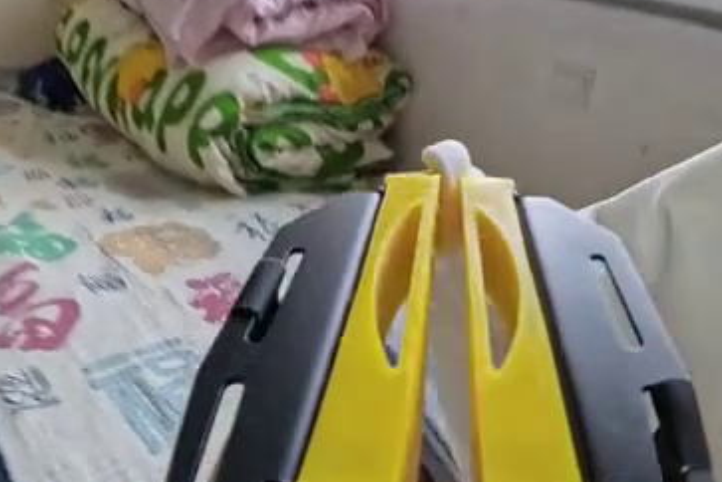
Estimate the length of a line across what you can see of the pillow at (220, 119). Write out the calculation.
Actual span ≈ 35.4 cm
Edges: (206, 184), (235, 51)
Span in the image = √((235 - 206)² + (184 - 51)²) = 136 px
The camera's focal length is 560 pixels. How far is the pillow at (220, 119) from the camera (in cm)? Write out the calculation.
Depth = focal length · actual span / span in the image = 560 · 35.4 / 136 = 145.8 cm
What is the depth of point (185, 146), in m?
1.339
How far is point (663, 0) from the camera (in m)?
1.359
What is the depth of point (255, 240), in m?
1.194
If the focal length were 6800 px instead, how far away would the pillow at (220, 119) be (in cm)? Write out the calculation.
Depth = focal length · actual span / span in the image = 6800 · 35.4 / 136 = 1770.0 cm
